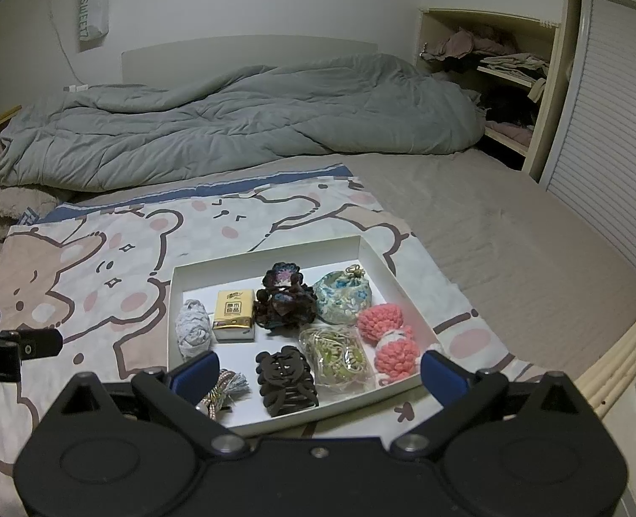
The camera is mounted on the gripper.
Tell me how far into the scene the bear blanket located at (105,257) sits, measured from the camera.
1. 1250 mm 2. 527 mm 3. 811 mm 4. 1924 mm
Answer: 2
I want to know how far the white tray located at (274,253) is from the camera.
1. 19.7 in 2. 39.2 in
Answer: 1
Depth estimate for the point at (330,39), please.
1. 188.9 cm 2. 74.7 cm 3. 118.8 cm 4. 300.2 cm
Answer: 3
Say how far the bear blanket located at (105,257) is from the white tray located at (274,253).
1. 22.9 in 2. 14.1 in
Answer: 2
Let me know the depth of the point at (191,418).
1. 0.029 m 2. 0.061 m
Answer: 2
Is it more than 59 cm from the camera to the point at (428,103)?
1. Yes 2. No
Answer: 1
